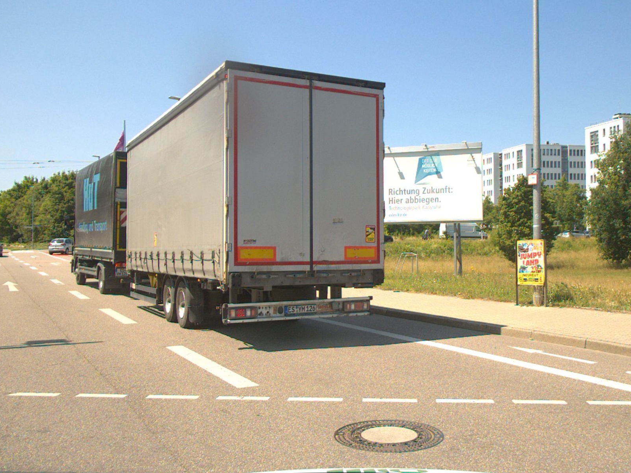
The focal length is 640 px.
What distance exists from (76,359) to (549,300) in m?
8.60

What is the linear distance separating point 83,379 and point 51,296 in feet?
40.3

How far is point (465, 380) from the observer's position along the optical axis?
22.2 ft

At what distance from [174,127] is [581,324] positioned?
7.48 m

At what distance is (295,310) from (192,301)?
2.68 meters

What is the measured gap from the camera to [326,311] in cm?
921

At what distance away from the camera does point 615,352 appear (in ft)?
27.1

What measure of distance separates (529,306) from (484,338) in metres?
3.36

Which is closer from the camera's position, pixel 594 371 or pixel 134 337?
pixel 594 371

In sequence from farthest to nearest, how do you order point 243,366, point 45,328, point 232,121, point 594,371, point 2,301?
point 2,301 → point 45,328 → point 232,121 → point 243,366 → point 594,371

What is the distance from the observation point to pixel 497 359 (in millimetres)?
7936

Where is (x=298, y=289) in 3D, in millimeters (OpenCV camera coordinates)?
(-278, 852, 10717)

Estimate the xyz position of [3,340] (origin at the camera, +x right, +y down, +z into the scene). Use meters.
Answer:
(-4.86, 1.54, 10.15)

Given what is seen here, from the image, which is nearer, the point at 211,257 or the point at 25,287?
the point at 211,257

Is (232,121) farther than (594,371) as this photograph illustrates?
Yes

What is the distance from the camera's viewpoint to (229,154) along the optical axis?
8.61 metres

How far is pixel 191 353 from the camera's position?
8.64 metres

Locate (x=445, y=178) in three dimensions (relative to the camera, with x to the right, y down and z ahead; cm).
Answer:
(706, -299, 3431)

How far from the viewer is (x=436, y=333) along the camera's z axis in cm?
1019

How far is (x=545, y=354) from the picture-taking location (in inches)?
319

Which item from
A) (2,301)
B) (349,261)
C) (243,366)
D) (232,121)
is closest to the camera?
(243,366)

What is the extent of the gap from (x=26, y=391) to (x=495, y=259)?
6559 centimetres

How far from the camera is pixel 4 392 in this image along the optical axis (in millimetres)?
6703
